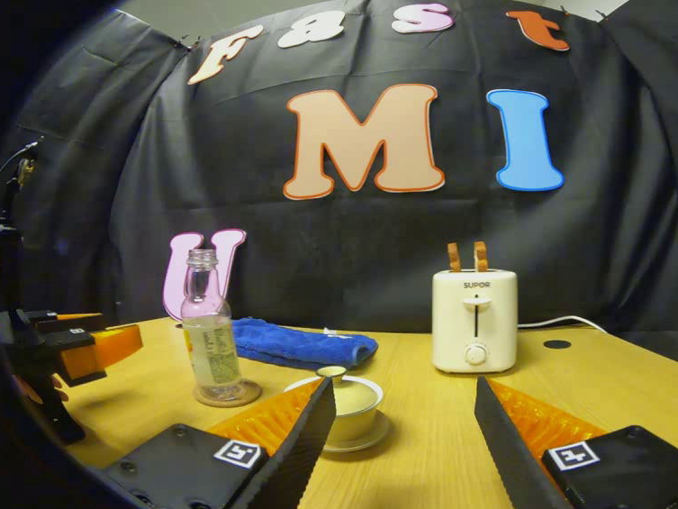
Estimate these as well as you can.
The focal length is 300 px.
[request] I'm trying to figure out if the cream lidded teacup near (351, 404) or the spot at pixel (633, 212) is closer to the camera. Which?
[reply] the cream lidded teacup near (351, 404)
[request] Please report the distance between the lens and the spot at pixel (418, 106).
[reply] 24.7 inches
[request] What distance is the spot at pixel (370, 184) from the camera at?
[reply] 26.5 inches
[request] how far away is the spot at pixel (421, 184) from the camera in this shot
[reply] 25.2 inches
